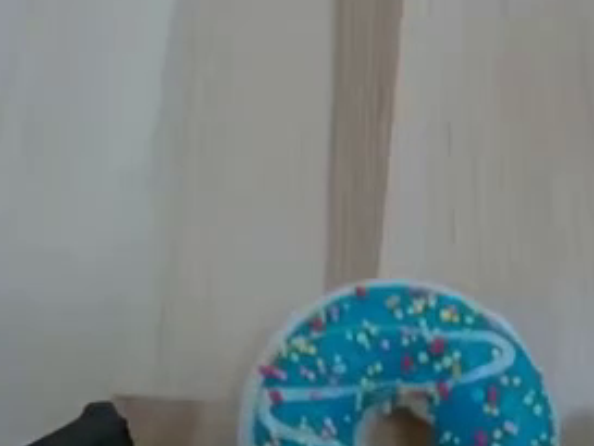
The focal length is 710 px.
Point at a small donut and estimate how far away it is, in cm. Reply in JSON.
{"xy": [397, 412], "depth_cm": 10.8}
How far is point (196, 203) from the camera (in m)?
0.13
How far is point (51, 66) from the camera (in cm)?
13.3
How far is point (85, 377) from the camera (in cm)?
12.1
